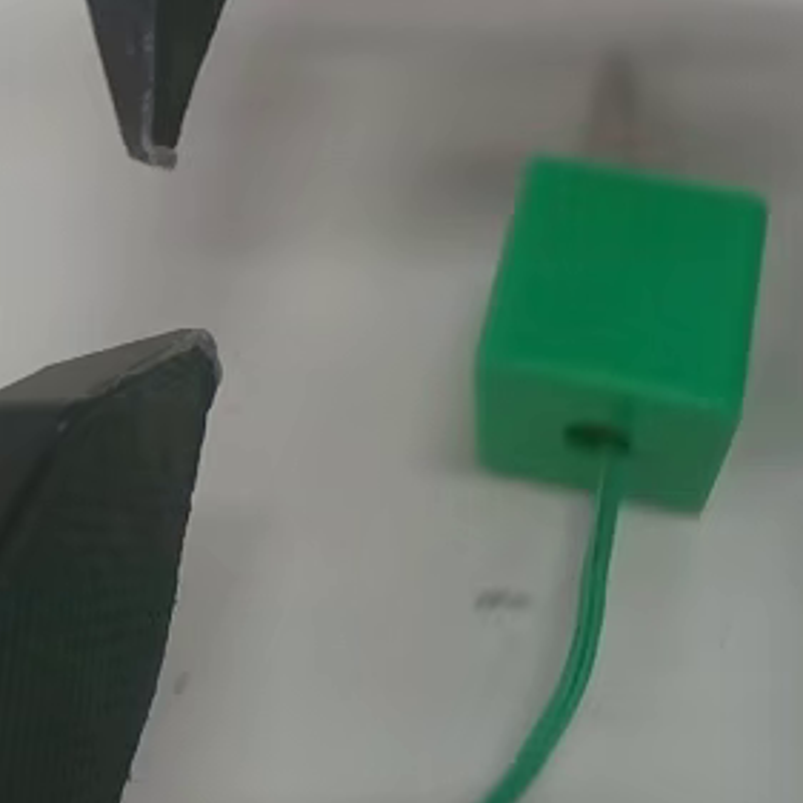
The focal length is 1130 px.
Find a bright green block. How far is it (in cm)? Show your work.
Location: (618, 324)
Edges: (588, 486), (650, 175)
Size in the image = sqrt((650 - 588)^2 + (486 - 175)^2) = 317 px
Real size ≈ 3.6 cm
Depth = focal length * real size / size in the image = 1130 * 3.6 / 317 = 12.8 cm
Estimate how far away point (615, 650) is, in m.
0.12
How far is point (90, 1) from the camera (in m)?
0.10
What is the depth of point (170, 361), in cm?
9.0
